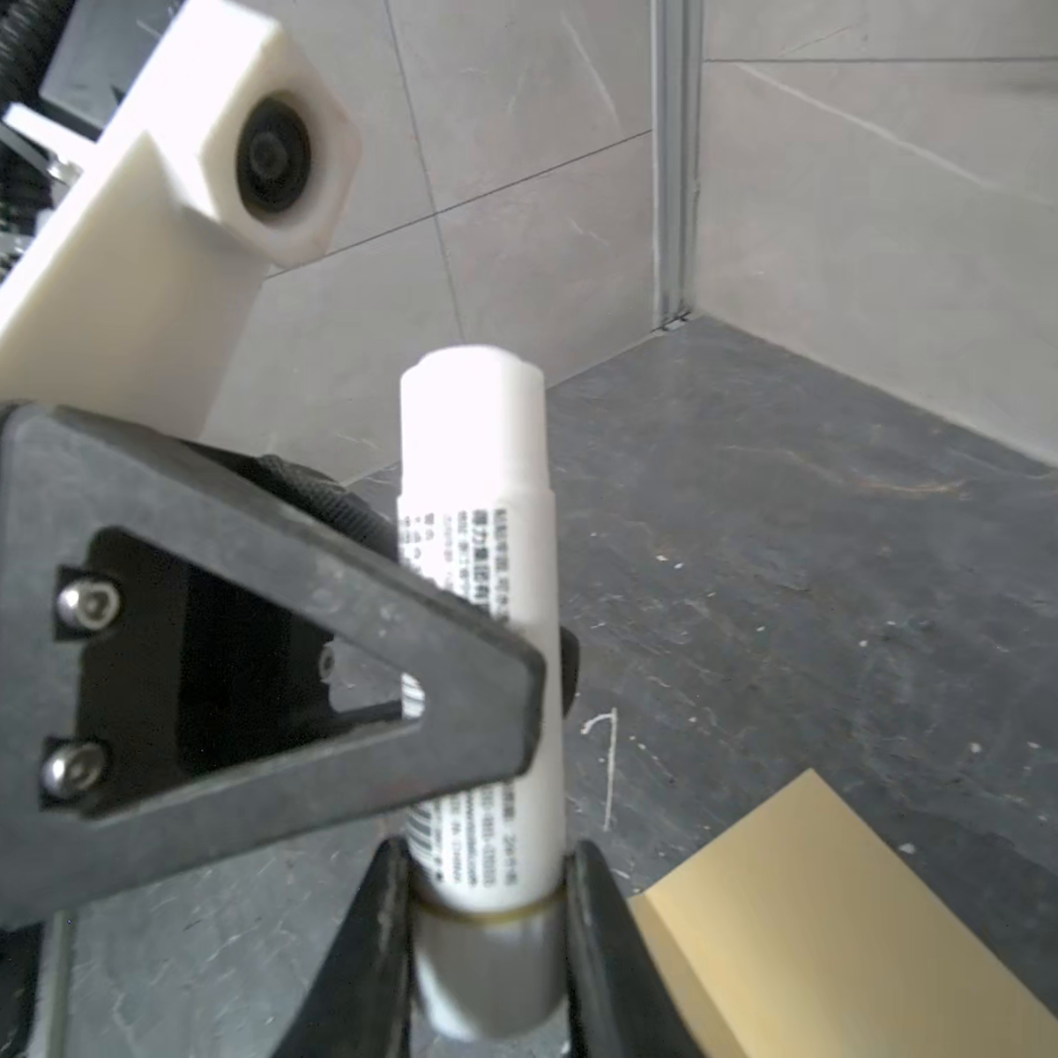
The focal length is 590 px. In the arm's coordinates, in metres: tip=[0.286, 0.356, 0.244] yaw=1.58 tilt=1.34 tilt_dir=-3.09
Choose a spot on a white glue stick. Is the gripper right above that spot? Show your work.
White glue stick: at (475, 504)
Where the gripper would land: (487, 868)
Offset right in the picture ≈ 0.006 m, ignoring height (the point only appears left of the landing spot because of the viewpoint)
Offset up in the picture ≈ 0.026 m
Picture right, in the arm's axes = (cos(yaw), sin(yaw)) = (cos(1.58), sin(1.58)) = (-0.009, 1.000)
Picture up, in the arm's axes = (-sin(yaw), cos(yaw)) = (-1.000, -0.009)
Move = offset right * picture right + offset up * picture up = 0.006 * (-0.009, 1.000) + 0.026 * (-1.000, -0.009) = (-0.026, 0.006) m
Goal = tip + move = (0.286, 0.356) + (-0.026, 0.006) = (0.260, 0.362) m
Distance to move = sqrt((-0.026)^2 + 0.006^2) = 0.027 m
Lined up (within 0.02 m)? 0.027 >= 0.02, so no
